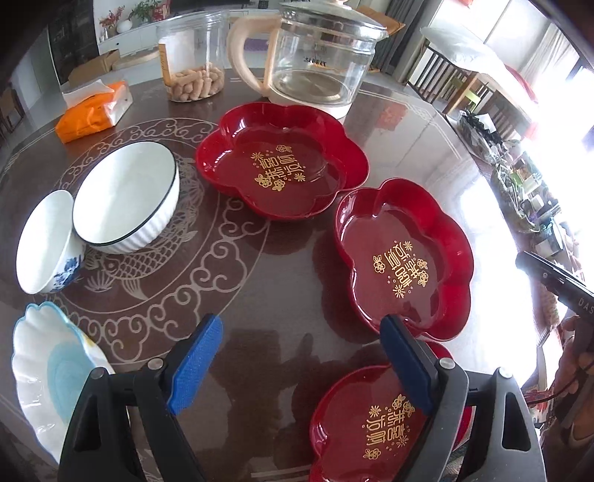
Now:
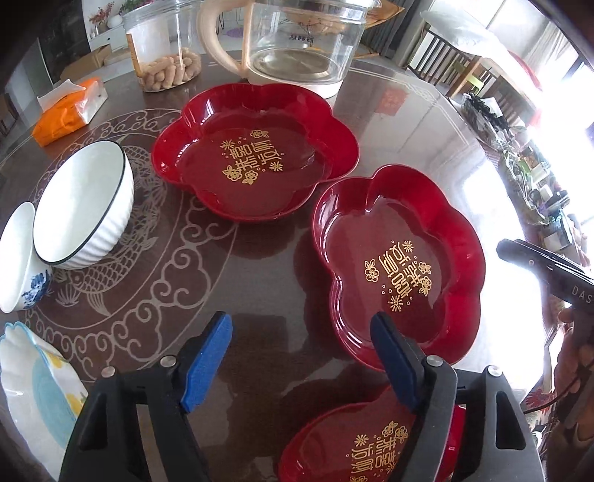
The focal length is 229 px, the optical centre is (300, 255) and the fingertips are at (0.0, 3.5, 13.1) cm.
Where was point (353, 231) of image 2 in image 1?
[363, 231]
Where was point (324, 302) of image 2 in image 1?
[341, 288]
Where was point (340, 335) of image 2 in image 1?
[357, 310]
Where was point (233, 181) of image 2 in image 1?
[264, 188]
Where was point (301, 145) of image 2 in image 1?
[319, 160]
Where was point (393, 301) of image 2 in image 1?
[397, 289]
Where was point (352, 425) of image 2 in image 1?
[366, 394]
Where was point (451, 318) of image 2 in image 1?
[446, 304]
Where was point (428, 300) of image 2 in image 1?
[425, 290]
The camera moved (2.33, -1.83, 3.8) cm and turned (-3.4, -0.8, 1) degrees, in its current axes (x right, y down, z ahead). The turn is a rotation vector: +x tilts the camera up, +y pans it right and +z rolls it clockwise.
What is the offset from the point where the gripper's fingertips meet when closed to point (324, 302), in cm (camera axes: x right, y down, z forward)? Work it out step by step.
Same point in image 1: (341, 288)
Lens distortion: small
Corrected for the turn = (341, 288) rotated by (3.4, 0.8, -1) degrees = (344, 274)
Shift in y = 274 - 302 = -28 px
Pixels from centre = 274 - 255 = 19 px
Depth = (focal length × move down - pixels from centre × move ahead) / shift = (229 × (-1.83) - 19 × 3.8) / (-28) = (-419.07 - 72.2) / (-28) = -491.27 / (-28) = 17.5 cm
Right of the camera = (x - centre x) × depth / focal length = (324 - 300) × 17.5 / 229 = 1.8 cm
Down from the camera = (y - centre y) × depth / focal length = (302 - 255) × 17.5 / 229 = 3.6 cm
From the fingertips = (right, down, depth) - fingertips = (1.8, 3.6, 17.5) - (0.0, 3.5, 13.1) = (1.8, 0.1, 4.4) cm
Between the fingers? no
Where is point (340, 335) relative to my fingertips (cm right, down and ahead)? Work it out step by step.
Same point in image 1: (357, 310)
Lens distortion: small
Corrected for the turn = (357, 310) rotated by (3.4, 0.8, -1) degrees = (361, 295)
Shift in y = 295 - 335 = -40 px
Pixels from centre = 295 - 255 = 40 px
Depth = (focal length × move down - pixels from centre × move ahead) / shift = (229 × (-1.83) - 40 × 3.8) / (-40) = (-419.07 - 152) / (-40) = -571.07 / (-40) = 14.3 cm
Right of the camera ≈ 2.6 cm
Down from the camera ≈ 5.3 cm
From the fingertips = (right, down, depth) - fingertips = (2.6, 5.3, 14.3) - (0.0, 3.5, 13.1) = (2.6, 1.8, 1.2) cm
Between the fingers? no
